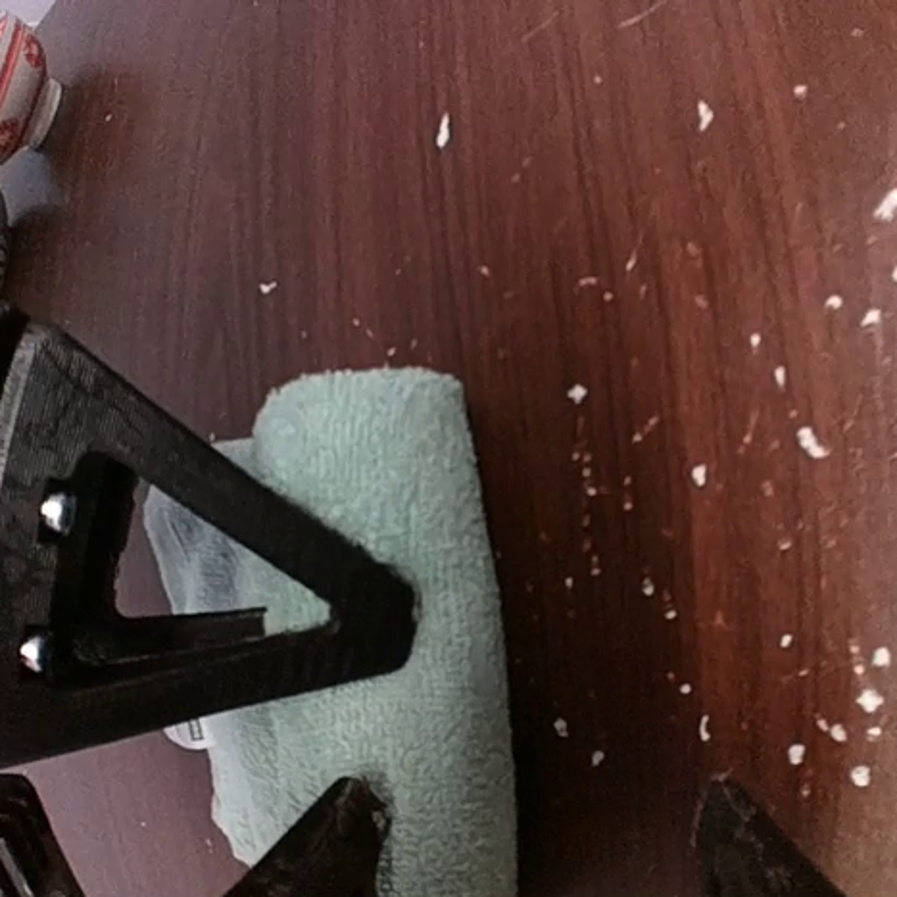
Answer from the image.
Distance and direction, both horizontal and vertical, from the gripper's aim to the mint green towel located at column 450, row 615 in inches?
left: 0.6 in; up: 0.7 in
In the direction the gripper is pointing, how far off is the mint green towel located at column 450, row 615 in inches?
about 1.2 in
